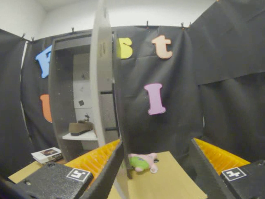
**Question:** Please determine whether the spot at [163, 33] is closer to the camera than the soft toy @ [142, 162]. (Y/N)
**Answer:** N.

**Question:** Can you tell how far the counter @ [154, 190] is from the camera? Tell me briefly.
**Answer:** The counter @ [154, 190] sits about 0.54 meters away.

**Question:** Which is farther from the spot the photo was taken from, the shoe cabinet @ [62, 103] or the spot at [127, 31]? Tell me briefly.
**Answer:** The spot at [127, 31] is the more distant one.

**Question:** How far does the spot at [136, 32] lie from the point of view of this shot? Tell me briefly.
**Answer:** 1.23 meters from the camera.

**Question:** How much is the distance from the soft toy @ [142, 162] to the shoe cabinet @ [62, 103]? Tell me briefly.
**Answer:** Approximately 0.64 meters.

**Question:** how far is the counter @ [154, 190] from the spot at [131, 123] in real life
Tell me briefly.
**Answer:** Approximately 0.73 meters.

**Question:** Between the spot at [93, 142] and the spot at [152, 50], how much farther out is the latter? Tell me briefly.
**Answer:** About 0.31 meters further away.

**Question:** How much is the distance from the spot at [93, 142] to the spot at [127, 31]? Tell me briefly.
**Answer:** ~1.21 meters

